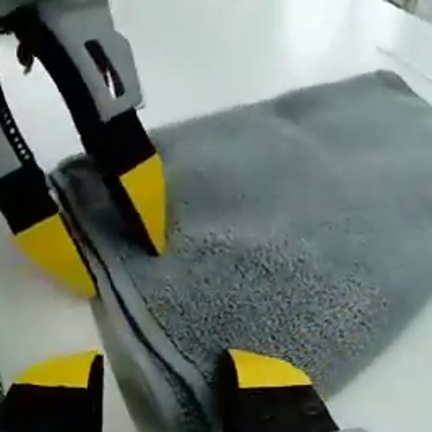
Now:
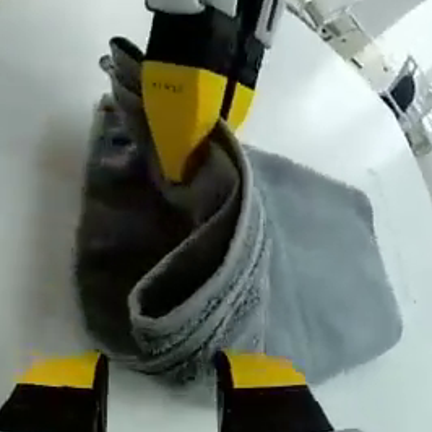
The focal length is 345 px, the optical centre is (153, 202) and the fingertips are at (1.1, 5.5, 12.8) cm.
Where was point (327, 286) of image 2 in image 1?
[405, 168]
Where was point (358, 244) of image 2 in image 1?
[408, 112]
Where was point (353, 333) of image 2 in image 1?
out of view
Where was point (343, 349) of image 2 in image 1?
out of view
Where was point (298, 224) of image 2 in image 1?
[342, 136]
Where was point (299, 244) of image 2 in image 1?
[356, 150]
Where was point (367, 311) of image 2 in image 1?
out of view
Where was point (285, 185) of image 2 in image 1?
[308, 114]
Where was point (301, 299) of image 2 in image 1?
[390, 197]
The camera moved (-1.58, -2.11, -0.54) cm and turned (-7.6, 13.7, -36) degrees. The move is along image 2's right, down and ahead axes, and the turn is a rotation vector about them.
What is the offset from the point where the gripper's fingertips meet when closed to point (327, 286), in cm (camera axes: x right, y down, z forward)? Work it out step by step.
Same point in image 1: (405, 168)
Lens distortion: too large to triangulate
Depth ~ 23.8 cm
Right of the camera ~ 13.5 cm
Down from the camera ~ 6.6 cm
Offset = (right, down, depth) - fingertips = (13.5, 6.6, 23.8) - (1.1, 5.5, 12.8) = (12.4, 1.1, 11.0) cm
Between the fingers? no
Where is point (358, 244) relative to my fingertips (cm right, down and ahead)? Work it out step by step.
Same point in image 1: (408, 112)
Lens distortion: too large to triangulate
Depth ~ 29.4 cm
Right of the camera ~ 20.1 cm
Down from the camera ~ 4.1 cm
Offset = (right, down, depth) - fingertips = (20.1, 4.1, 29.4) - (1.1, 5.5, 12.8) = (19.0, -1.4, 16.6) cm
Between the fingers? no
